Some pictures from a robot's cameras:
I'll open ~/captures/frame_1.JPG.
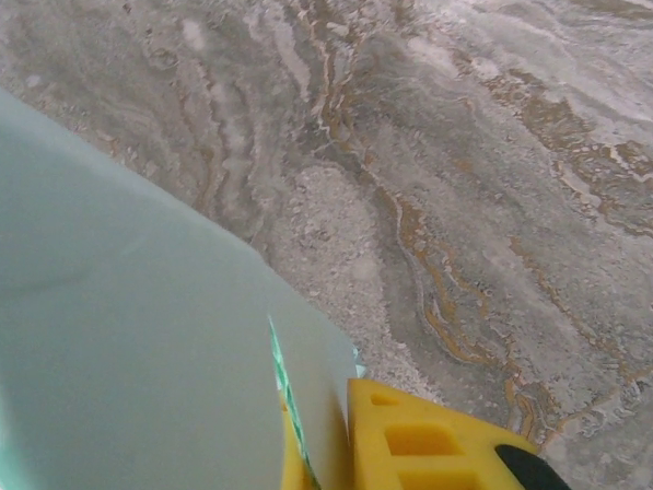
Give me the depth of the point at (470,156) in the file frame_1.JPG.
21.9 cm
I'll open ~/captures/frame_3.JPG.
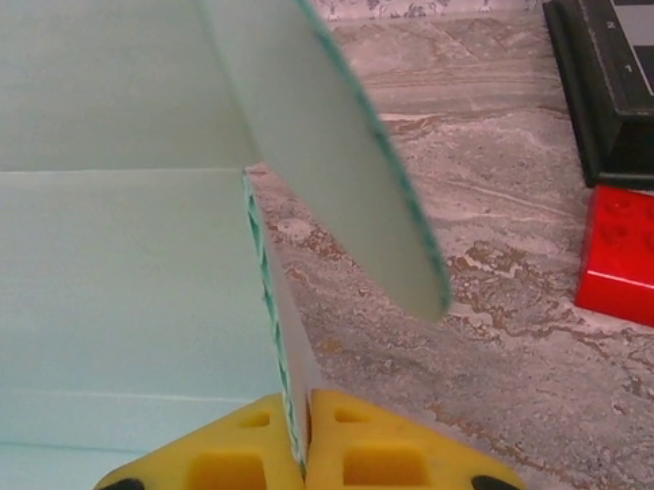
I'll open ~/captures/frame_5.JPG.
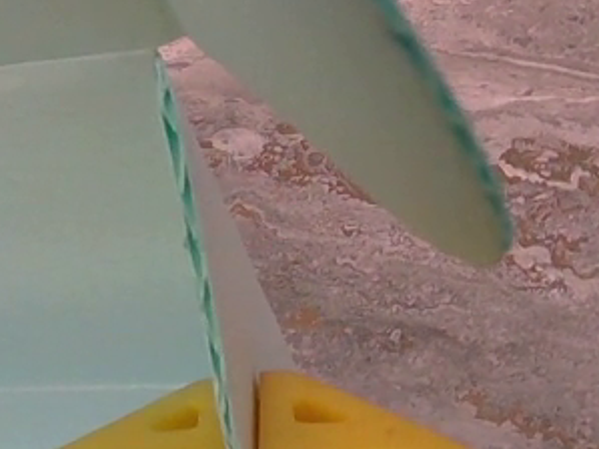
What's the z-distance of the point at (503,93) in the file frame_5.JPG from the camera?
24.5 cm
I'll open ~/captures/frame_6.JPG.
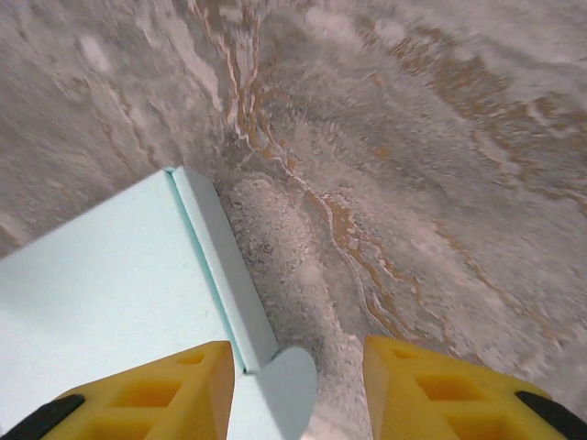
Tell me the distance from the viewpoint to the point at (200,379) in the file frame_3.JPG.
13.9 cm
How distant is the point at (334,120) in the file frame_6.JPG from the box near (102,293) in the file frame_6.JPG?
14.7 cm
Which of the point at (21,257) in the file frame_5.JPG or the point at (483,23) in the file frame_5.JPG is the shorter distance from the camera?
The point at (21,257) in the file frame_5.JPG
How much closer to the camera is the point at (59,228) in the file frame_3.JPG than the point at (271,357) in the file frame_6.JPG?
7.5 cm
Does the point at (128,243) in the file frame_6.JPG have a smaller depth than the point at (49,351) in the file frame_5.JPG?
No
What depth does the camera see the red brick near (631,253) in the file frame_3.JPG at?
20.9 cm
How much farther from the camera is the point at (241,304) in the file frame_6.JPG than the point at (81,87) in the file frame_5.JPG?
8.0 cm
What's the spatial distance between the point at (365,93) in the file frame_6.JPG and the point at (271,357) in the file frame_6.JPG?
14.4 cm
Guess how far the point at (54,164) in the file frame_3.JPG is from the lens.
8.4 cm
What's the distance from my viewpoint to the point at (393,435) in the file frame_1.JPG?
7.1 cm
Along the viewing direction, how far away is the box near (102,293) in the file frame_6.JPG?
17.3 cm
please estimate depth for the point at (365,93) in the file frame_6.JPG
19.1 cm
